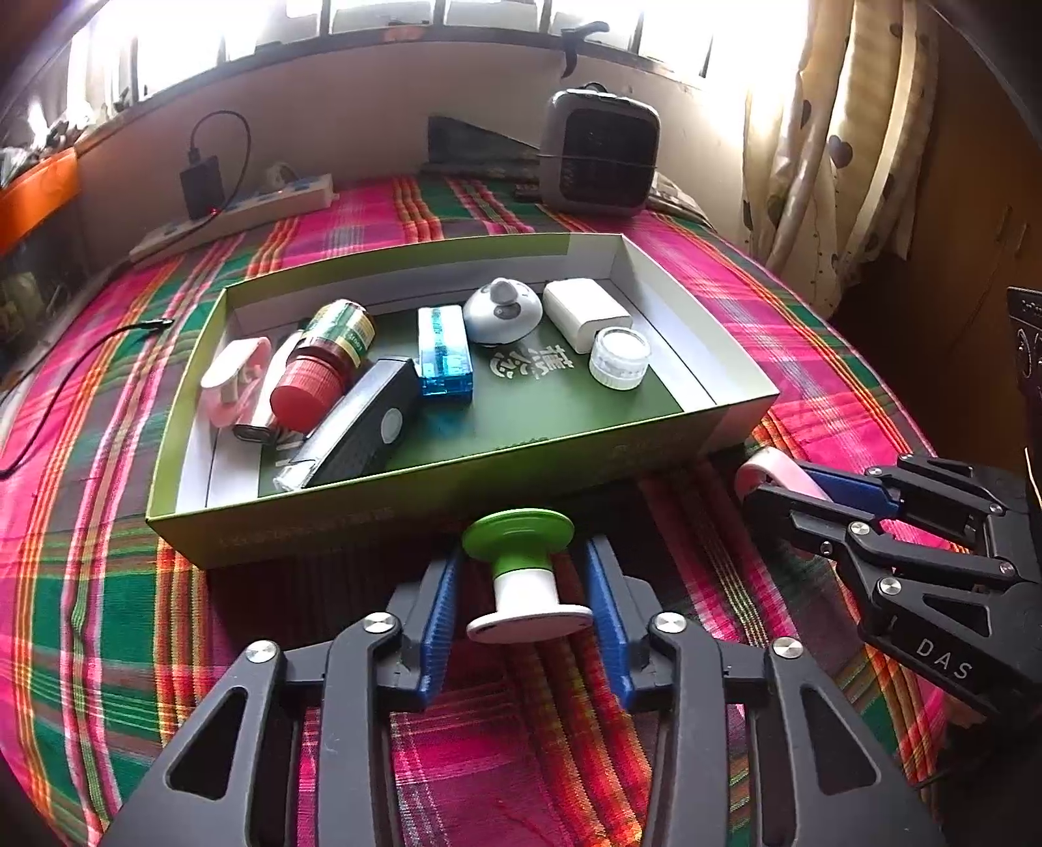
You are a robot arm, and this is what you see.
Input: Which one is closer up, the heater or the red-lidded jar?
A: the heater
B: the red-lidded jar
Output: B
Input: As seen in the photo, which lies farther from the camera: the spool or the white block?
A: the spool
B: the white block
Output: B
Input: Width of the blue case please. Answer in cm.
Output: 2.2cm
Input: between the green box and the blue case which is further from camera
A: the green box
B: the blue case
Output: B
